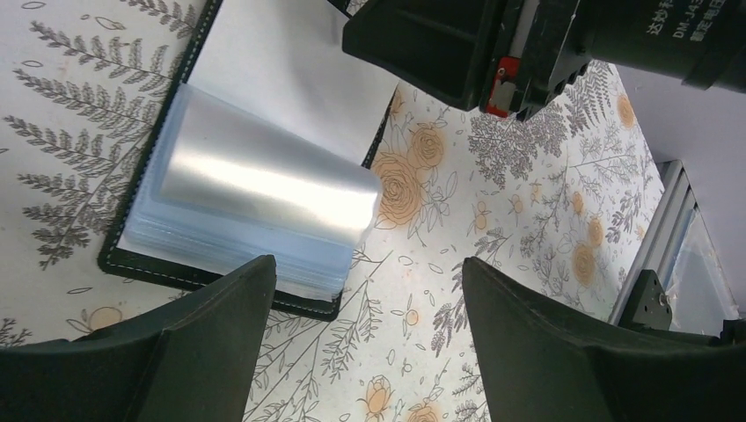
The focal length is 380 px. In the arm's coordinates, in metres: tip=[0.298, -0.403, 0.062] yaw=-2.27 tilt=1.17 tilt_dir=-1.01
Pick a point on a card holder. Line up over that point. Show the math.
Card holder: at (127, 264)
Where the gripper would land: (317, 267)
Error right in the picture ≈ -0.078 m
Error up in the picture ≈ -0.002 m
Picture right, in the arm's axes = (cos(yaw), sin(yaw)) = (cos(-2.27), sin(-2.27)) = (-0.644, -0.765)
Picture up, in the arm's axes = (-sin(yaw), cos(yaw)) = (0.765, -0.644)
Move = error right × picture right + error up × picture up = -0.078 × (-0.644, -0.765) + (-0.002) × (0.765, -0.644) = (0.049, 0.061) m
Goal = tip + move = (0.298, -0.403) + (0.049, 0.061) = (0.347, -0.342) m
Length of the move = √(0.049² + 0.061²) = 0.078 m
Lined up already (within 0.02 m)? 0.078 ≥ 0.02, so no
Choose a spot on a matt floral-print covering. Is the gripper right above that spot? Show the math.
Matt floral-print covering: at (530, 195)
Where the gripper would land: (317, 267)
Error right in the picture ≈ 0.191 m
Error up in the picture ≈ 0.065 m
Picture right, in the arm's axes = (cos(yaw), sin(yaw)) = (cos(-2.27), sin(-2.27)) = (-0.644, -0.765)
Picture up, in the arm's axes = (-sin(yaw), cos(yaw)) = (0.765, -0.644)
Move = error right × picture right + error up × picture up = 0.191 × (-0.644, -0.765) + 0.065 × (0.765, -0.644) = (-0.073, -0.188) m
Goal = tip + move = (0.298, -0.403) + (-0.073, -0.188) = (0.225, -0.591) m
Length of the move = √((-0.073)² + (-0.188)²) = 0.202 m
Lined up (within 0.02 m)? 0.202 ≥ 0.02, so no
